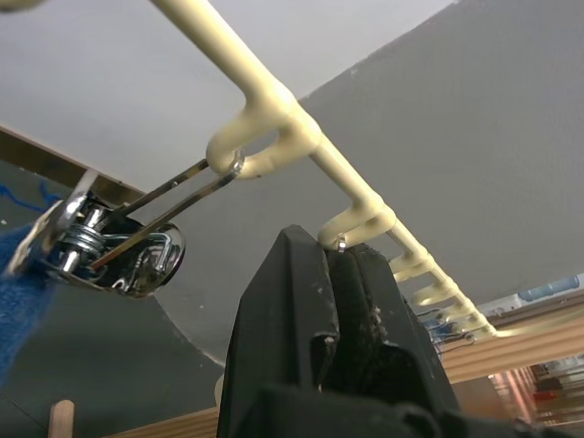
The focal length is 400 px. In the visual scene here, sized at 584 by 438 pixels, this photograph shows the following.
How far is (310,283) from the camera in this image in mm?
70

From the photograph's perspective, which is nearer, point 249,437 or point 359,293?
point 249,437

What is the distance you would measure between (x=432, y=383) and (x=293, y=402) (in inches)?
1.03

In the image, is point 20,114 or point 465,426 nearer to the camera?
point 465,426

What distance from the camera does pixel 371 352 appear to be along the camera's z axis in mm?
64

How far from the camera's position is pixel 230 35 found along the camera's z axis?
6.4cm

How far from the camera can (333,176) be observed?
0.278 ft

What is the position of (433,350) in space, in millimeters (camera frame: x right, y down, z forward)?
(25, 24, 70)

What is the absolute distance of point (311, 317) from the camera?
63 mm

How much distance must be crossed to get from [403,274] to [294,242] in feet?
0.171

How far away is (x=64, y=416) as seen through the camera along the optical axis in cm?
72.6

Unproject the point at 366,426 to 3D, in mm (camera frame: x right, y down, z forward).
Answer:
(9, 26, 48)

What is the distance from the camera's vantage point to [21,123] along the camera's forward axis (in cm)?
75.0

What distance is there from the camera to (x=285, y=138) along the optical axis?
0.254ft

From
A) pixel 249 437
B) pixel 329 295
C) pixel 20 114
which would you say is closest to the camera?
pixel 249 437

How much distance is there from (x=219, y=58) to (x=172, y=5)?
11 millimetres

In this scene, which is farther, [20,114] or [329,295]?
[20,114]

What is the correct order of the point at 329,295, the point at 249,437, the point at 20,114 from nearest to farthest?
the point at 249,437
the point at 329,295
the point at 20,114

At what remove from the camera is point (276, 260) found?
0.080 m

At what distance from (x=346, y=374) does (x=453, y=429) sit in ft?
0.068

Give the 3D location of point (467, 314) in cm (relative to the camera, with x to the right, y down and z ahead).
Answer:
(7.2, 4.0, 16.1)

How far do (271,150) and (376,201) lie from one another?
0.027 m
